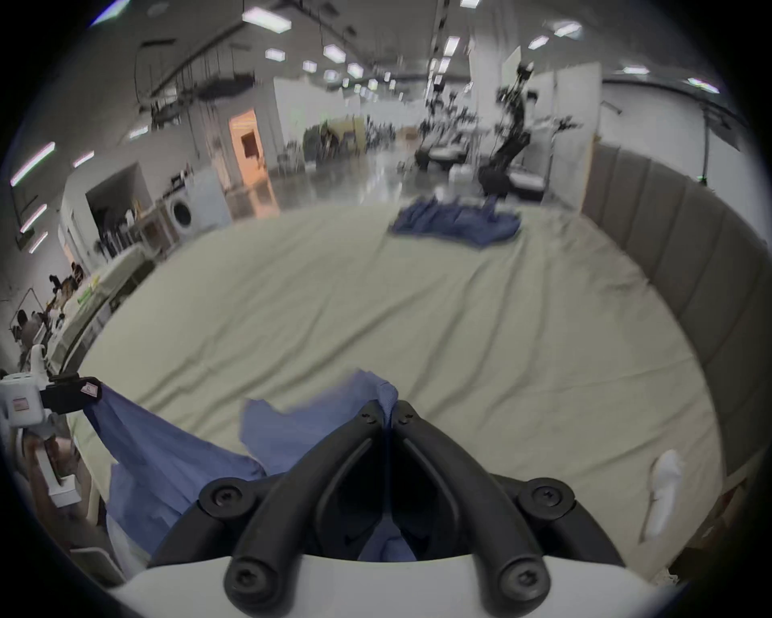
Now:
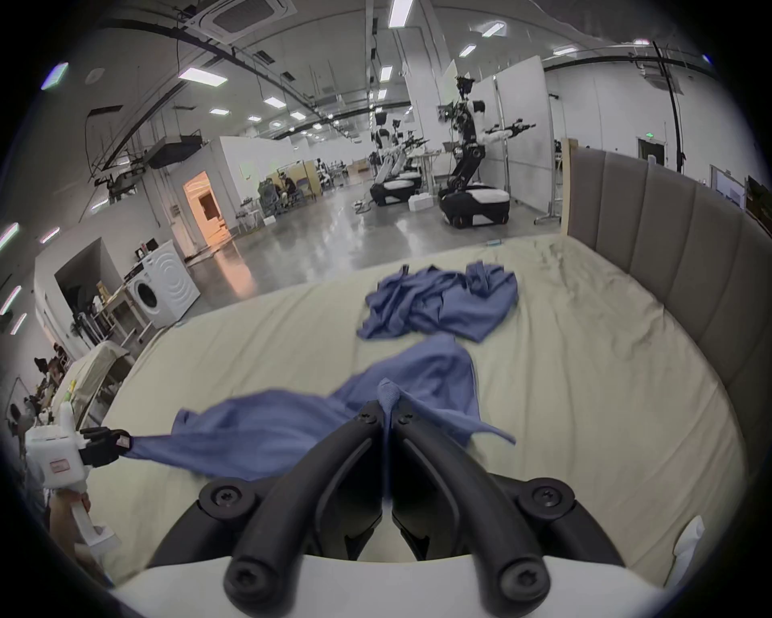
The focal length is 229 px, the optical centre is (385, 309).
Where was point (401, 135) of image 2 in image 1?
[455, 108]
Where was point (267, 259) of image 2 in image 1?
[301, 204]
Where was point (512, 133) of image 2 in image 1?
[558, 127]
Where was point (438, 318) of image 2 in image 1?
[453, 224]
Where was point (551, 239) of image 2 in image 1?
[564, 213]
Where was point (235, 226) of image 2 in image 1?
[275, 167]
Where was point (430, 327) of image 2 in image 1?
[445, 230]
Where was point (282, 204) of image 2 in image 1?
[325, 154]
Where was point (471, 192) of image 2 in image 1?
[508, 173]
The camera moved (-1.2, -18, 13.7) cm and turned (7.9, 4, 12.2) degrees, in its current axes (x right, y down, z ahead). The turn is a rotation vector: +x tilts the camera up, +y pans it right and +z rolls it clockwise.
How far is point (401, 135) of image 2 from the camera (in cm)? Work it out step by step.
Same point in image 1: (455, 108)
Lens distortion: too large to triangulate
Estimated depth ≈ 342.4 cm
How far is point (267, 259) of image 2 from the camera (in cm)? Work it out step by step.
Same point in image 1: (301, 204)
Lens distortion: too large to triangulate
Estimated depth ≈ 273.8 cm
